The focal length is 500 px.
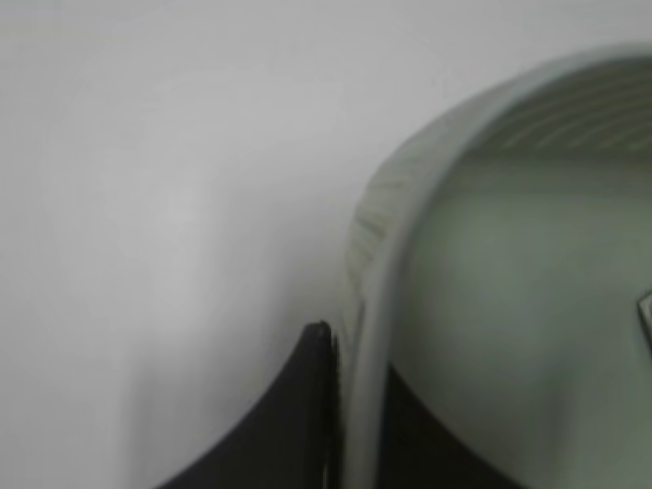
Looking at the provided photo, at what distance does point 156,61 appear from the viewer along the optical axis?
0.177 metres

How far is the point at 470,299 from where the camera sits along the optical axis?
170 millimetres

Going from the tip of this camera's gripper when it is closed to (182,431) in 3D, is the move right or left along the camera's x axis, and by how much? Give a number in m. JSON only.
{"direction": "left", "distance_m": 0.052}

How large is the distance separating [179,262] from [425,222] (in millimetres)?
87

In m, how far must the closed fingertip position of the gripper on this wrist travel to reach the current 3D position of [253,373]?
0.070

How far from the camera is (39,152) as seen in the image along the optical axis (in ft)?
0.557

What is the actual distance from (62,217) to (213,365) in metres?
0.072

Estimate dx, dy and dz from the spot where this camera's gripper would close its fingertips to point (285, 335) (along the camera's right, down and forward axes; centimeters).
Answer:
(-1.7, 0.8, 6.3)

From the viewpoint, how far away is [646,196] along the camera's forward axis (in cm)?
17.8

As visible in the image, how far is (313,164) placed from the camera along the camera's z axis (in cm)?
18.6

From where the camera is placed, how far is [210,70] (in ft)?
0.590

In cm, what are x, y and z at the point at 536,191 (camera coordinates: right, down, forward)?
(7.2, -1.3, 17.3)

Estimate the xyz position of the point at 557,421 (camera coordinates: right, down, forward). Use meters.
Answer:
(0.080, 0.067, 0.175)

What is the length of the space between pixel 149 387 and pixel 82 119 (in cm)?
9.5

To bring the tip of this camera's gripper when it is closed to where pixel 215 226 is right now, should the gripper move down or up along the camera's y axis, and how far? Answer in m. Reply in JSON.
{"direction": "up", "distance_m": 0.032}

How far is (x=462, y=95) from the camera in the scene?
7.75 inches

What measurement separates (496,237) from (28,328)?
160 millimetres

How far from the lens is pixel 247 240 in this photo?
182 mm

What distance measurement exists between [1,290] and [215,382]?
0.253 ft

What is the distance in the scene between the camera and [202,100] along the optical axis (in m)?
0.179

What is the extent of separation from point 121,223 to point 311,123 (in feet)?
0.249

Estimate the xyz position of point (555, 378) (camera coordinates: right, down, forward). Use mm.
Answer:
(79, 52, 174)
